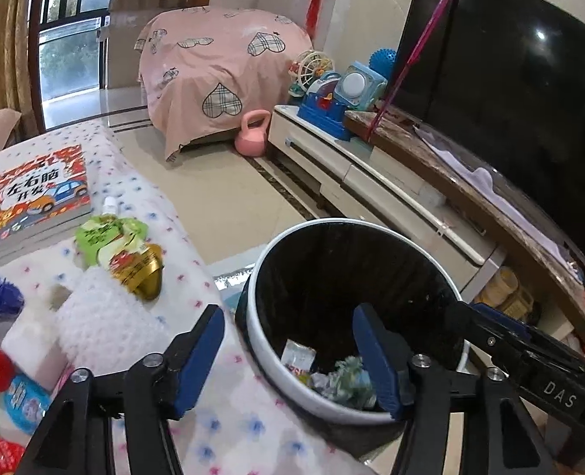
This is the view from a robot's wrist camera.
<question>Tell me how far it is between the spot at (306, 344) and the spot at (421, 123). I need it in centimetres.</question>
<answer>Approx. 89.9 centimetres</answer>
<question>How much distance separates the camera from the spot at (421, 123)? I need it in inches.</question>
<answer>Approx. 34.0 inches</answer>
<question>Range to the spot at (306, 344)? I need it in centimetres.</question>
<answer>Approx. 35.0 centimetres</answer>
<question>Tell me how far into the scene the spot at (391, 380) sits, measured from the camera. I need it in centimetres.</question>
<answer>Approx. 7.0 centimetres</answer>
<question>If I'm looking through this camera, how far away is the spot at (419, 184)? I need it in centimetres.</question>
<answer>Approx. 80.9 centimetres</answer>
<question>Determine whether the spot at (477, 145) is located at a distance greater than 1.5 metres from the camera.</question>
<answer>No</answer>
